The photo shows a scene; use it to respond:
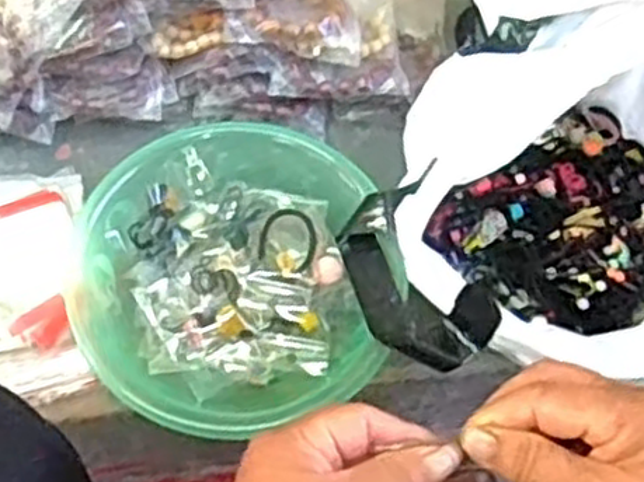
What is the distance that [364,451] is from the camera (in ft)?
1.318

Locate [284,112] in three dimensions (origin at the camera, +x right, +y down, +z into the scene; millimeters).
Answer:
(-33, -110, 785)

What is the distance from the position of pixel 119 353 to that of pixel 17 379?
0.271 ft

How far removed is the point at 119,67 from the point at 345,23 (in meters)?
0.190

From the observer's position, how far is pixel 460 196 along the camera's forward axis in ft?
2.361

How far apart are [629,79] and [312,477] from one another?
512mm

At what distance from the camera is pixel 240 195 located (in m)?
0.729

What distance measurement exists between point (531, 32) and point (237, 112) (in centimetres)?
25.3

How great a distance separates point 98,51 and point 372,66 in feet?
0.745

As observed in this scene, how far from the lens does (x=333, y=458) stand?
0.388 meters

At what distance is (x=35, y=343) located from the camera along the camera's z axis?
0.686m

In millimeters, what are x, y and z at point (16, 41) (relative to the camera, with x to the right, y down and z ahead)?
(-247, -161, 717)

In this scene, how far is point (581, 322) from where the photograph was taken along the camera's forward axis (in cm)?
69.0

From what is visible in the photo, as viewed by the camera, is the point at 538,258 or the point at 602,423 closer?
the point at 602,423

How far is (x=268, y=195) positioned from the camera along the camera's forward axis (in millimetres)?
731

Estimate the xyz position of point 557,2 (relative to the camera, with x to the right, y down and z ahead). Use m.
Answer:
(0.191, -0.196, 0.764)

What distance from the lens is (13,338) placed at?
682 millimetres

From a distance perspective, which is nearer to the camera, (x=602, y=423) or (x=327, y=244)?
(x=602, y=423)

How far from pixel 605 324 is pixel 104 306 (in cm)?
36.3

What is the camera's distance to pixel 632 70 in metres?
0.759
